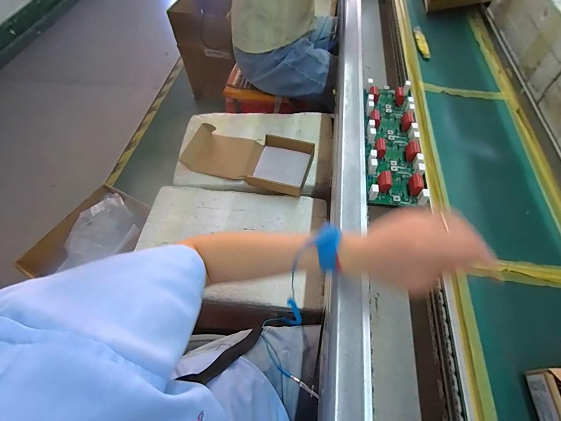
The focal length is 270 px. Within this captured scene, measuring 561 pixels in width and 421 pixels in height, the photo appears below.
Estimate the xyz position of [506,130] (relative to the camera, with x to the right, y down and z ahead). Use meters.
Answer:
(0.413, -0.147, 0.501)

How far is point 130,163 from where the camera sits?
5.405 ft

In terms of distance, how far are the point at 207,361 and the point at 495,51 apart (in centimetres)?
89.0

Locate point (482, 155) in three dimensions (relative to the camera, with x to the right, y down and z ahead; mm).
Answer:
(352, -97, 478)

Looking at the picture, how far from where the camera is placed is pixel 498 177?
45.2cm

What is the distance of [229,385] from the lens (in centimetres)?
41.0

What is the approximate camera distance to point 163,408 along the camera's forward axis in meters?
0.169

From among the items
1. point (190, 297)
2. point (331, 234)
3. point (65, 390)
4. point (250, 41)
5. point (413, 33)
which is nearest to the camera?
point (65, 390)

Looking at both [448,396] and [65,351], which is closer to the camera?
[65,351]

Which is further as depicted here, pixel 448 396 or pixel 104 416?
pixel 448 396

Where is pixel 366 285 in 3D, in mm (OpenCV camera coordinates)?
(112, 97, 357)

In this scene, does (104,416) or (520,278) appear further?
(520,278)

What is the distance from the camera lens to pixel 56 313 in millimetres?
148

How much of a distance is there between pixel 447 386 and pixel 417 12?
91.0 centimetres

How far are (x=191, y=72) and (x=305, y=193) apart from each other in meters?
1.433

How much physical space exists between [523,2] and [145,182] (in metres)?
1.875

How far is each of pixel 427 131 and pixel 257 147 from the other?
44.9 cm

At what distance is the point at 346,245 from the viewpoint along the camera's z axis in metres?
0.313

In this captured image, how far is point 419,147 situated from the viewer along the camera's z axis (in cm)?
46.3

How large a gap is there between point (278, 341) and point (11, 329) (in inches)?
16.82

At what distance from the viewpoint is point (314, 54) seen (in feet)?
3.003

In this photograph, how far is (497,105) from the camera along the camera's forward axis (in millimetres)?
545

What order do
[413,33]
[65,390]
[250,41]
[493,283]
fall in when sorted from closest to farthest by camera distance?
[65,390], [493,283], [413,33], [250,41]
